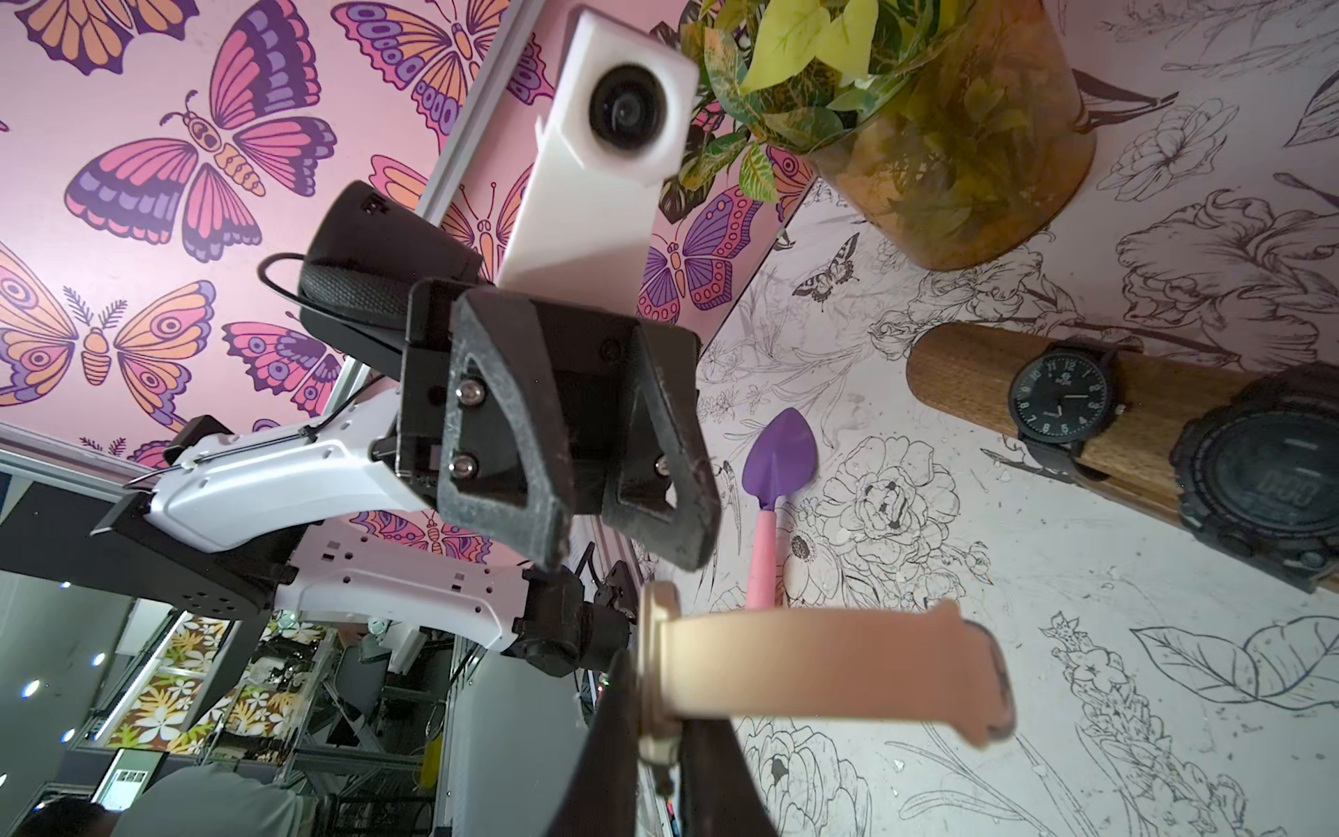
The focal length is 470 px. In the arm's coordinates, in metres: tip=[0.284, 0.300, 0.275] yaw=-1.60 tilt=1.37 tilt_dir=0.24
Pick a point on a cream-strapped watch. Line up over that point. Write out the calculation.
Cream-strapped watch: at (819, 671)
Going straight down, the gripper lands at: (1122, 808)
Error right in the picture ≈ 0.037 m (measured in the arm's xy plane; from this camera angle, the point appears left of the landing spot)
Error up in the picture ≈ -0.007 m (measured in the arm's xy plane; from this camera angle, the point appears above the landing spot)
Picture right, in the arm's axes = (cos(yaw), sin(yaw)) = (cos(-1.60), sin(-1.60)) = (-0.029, -1.000)
Picture up, in the arm's axes = (-sin(yaw), cos(yaw)) = (1.000, -0.029)
Move = error right × picture right + error up × picture up = 0.037 × (-0.029, -1.000) + (-0.007) × (1.000, -0.029) = (-0.008, -0.037) m
Goal = tip + move = (0.284, 0.300) + (-0.008, -0.037) = (0.276, 0.263) m
Distance to move = √((-0.008)² + (-0.037)²) = 0.038 m
Lined up before the move (within 0.02 m)? 0.038 ≥ 0.02, so no
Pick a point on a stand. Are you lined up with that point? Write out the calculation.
Stand: at (964, 392)
Going straight down, the gripper lands at: (1122, 808)
Error right in the picture ≈ 0.044 m (measured in the arm's xy plane; from this camera angle, the point appears left of the landing spot)
Error up in the picture ≈ 0.161 m
Picture right, in the arm's axes = (cos(yaw), sin(yaw)) = (cos(-1.60), sin(-1.60)) = (-0.029, -1.000)
Picture up, in the arm's axes = (-sin(yaw), cos(yaw)) = (1.000, -0.029)
Move = error right × picture right + error up × picture up = 0.044 × (-0.029, -1.000) + 0.161 × (1.000, -0.029) = (0.160, -0.049) m
Goal = tip + move = (0.284, 0.300) + (0.160, -0.049) = (0.444, 0.251) m
Distance to move = √(0.160² + (-0.049)²) = 0.167 m
Lined up (within 0.02 m)? 0.167 ≥ 0.02, so no
